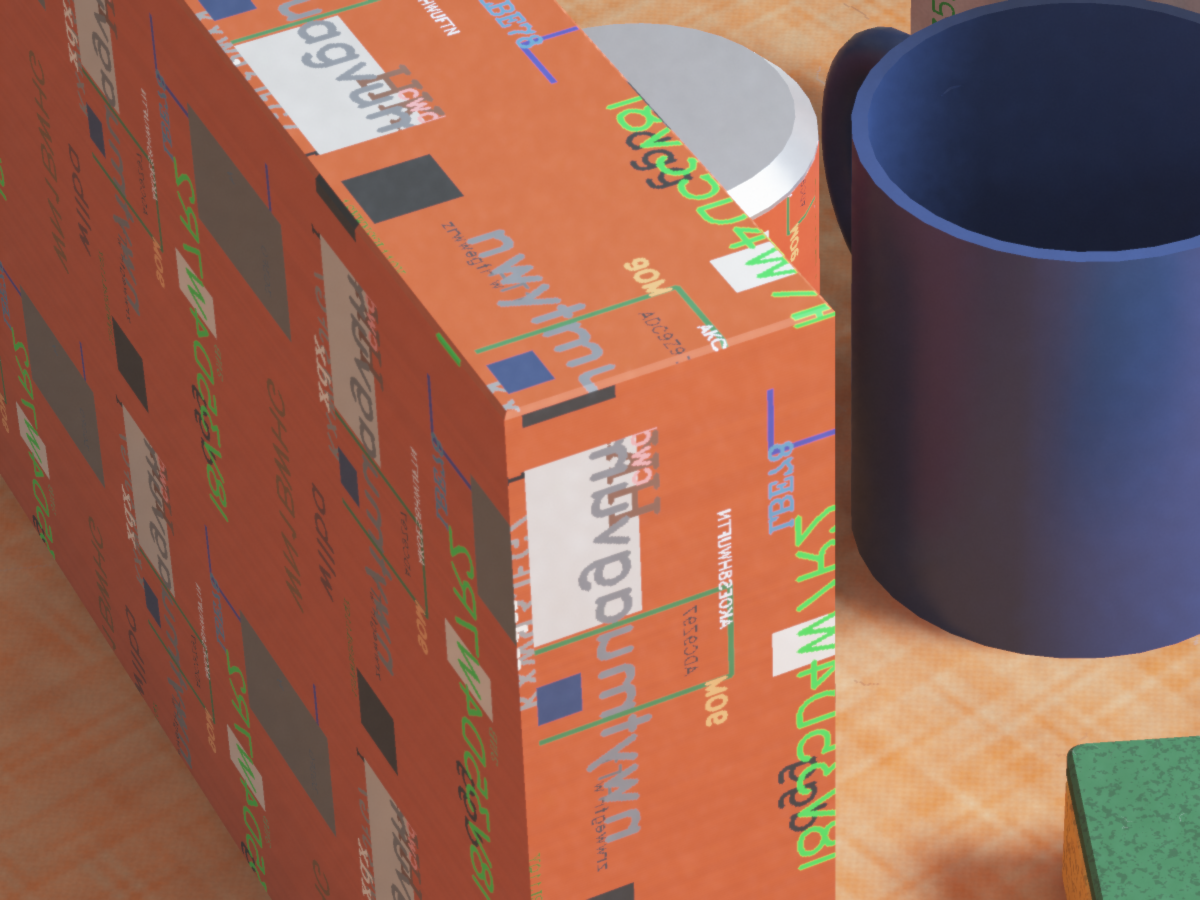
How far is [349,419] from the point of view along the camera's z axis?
733mm

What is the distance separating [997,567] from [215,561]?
0.523ft

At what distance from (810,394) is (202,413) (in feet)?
0.511

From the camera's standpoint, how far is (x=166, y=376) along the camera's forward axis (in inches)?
32.49

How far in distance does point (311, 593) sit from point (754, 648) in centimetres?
9.8

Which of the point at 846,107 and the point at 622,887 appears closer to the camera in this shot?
the point at 622,887

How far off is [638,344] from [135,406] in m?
0.196

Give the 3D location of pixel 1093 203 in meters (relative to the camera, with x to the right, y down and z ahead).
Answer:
(0.098, -0.049, 0.951)

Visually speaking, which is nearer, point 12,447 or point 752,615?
point 752,615

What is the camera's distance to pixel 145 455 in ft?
2.807

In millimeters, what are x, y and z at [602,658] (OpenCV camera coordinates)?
(0, 30, 701)

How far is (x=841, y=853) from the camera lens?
34.51 inches

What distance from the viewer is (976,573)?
910 mm

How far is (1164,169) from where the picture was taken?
940 millimetres

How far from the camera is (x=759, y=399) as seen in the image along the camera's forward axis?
2.248 ft

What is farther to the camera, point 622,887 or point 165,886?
point 165,886

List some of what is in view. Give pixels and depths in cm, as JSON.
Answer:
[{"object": "mug", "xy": [1020, 350], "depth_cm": 87.2}]

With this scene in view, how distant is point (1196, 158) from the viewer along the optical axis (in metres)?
0.933
